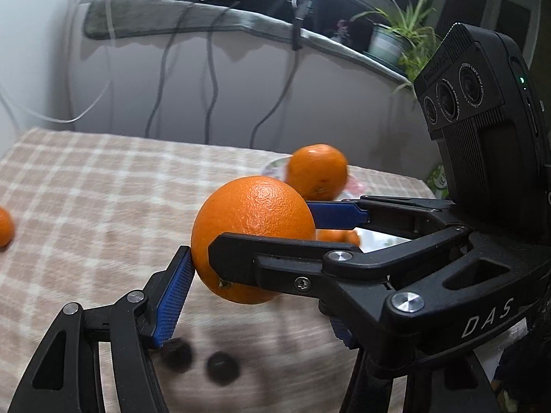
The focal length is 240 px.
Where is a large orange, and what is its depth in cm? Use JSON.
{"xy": [316, 171], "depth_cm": 23.8}
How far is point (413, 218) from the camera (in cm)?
11.2
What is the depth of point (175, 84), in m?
0.421
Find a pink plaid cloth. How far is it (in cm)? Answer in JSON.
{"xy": [104, 209], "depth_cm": 20.0}
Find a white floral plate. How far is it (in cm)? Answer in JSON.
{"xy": [372, 241], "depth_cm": 24.7}
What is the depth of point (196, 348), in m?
0.137
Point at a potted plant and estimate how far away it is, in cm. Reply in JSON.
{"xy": [393, 38], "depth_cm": 45.0}
